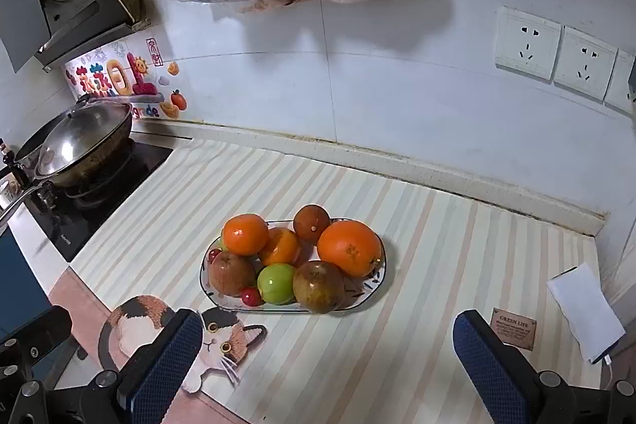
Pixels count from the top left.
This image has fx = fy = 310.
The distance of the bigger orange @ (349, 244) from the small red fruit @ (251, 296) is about 15.1 cm.
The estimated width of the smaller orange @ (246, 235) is 6.4 cm.
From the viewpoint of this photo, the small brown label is 35.9 cm away.
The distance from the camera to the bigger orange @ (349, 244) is 39.6 cm.
